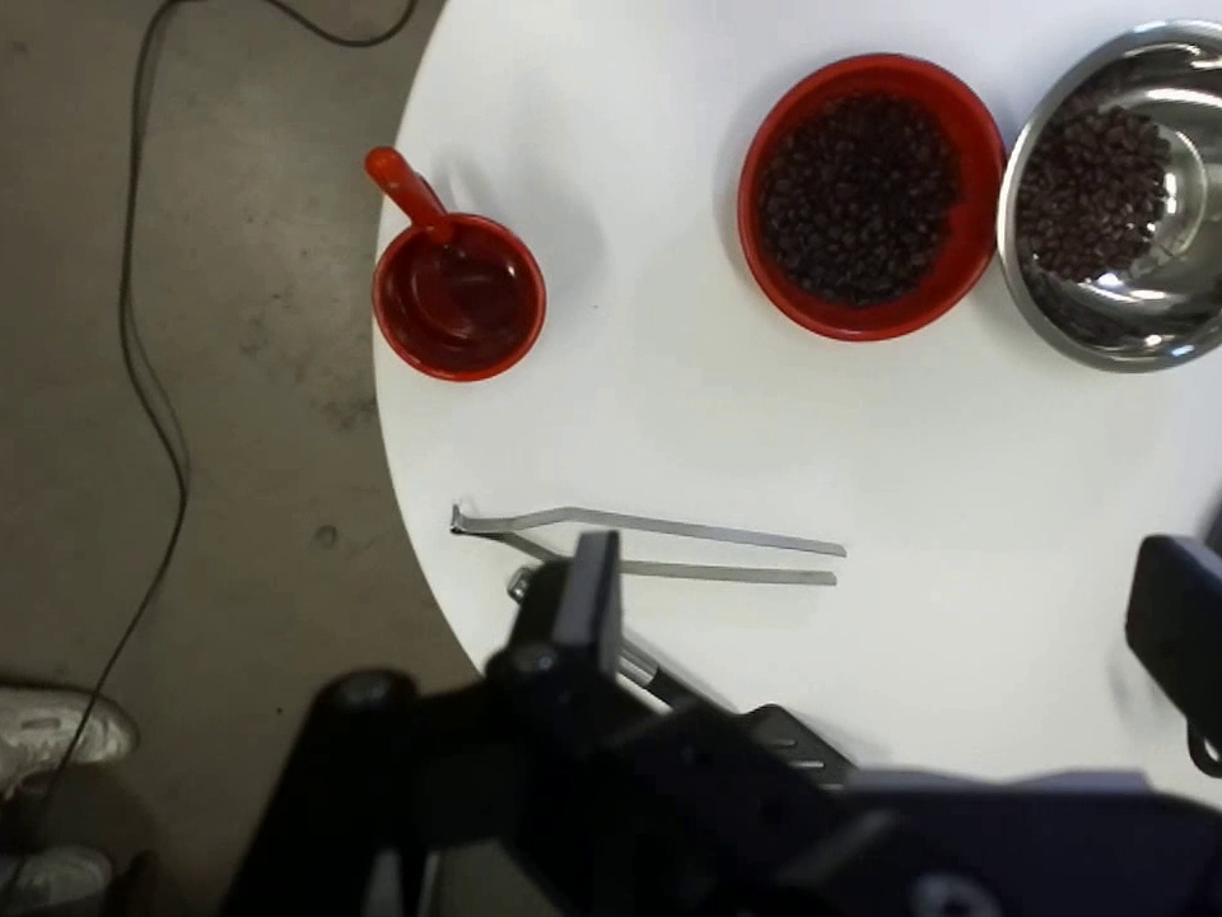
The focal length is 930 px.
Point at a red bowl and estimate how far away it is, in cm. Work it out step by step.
Location: (891, 74)
Edge pixels: (852, 341), (887, 54)
Apparent span = sqrt((887 - 852)**2 + (341 - 54)**2) = 289 px
True span ~ 15.7 cm
Distance from the camera = focal length * true span / apparent span = 930 * 15.7 / 289 = 50.5 cm
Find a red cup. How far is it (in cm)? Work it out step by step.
Location: (456, 271)
Edge pixels: (387, 341), (474, 216)
Apparent span = sqrt((474 - 387)**2 + (341 - 216)**2) = 152 px
True span ~ 8.7 cm
Distance from the camera = focal length * true span / apparent span = 930 * 8.7 / 152 = 53.2 cm
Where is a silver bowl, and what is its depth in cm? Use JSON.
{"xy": [1190, 74], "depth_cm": 54.3}
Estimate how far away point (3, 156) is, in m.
1.20
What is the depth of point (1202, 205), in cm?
58.8
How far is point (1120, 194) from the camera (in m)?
0.59
